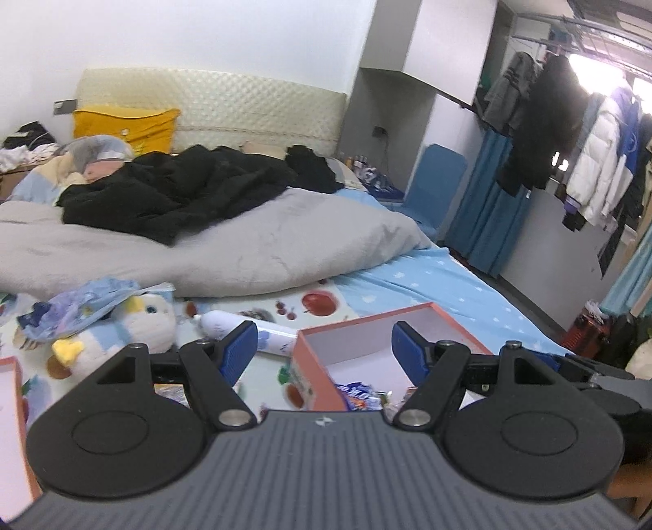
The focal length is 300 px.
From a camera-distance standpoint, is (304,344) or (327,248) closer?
(304,344)

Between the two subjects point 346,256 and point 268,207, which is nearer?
point 346,256

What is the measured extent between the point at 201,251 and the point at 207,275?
0.08 m

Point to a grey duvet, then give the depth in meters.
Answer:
[245, 245], 0.745 meters

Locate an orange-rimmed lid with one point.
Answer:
[16, 408]

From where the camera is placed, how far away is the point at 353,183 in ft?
5.79

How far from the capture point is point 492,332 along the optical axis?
77.8cm

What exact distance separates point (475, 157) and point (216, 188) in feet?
7.47

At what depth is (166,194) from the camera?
0.74m

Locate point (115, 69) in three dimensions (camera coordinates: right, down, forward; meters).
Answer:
(-1.212, -1.080, 1.195)

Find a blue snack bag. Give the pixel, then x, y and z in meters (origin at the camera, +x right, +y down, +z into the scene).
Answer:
(359,394), at (0.053, 0.214, 0.437)

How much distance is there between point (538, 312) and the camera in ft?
6.71

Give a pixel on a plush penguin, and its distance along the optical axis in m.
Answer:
(135, 326), 0.418 m

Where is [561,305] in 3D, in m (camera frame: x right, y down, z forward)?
(1.887, 0.397, 1.867)

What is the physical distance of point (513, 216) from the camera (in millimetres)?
2146

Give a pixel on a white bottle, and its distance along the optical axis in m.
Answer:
(224, 323), 0.541 m

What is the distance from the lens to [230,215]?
0.83 metres

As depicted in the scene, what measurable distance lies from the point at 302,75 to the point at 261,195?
4.510 feet

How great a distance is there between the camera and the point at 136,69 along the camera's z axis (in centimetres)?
126.7

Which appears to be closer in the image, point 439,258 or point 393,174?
point 439,258

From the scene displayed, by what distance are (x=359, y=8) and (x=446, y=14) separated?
0.64 m

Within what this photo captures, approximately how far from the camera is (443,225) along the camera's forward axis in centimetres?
263.3

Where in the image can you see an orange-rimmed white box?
[408,314]
